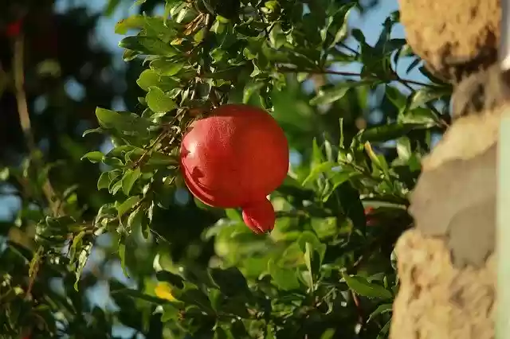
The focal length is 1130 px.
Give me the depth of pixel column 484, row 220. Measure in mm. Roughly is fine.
704mm.
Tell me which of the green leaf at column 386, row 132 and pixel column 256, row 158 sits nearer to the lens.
Pixel column 256, row 158.
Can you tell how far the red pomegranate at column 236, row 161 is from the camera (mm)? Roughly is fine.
791mm.
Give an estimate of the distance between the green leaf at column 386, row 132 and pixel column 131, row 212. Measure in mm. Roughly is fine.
288mm.
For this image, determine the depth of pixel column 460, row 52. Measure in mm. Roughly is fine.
738mm.
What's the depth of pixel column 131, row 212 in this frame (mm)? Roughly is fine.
839mm.
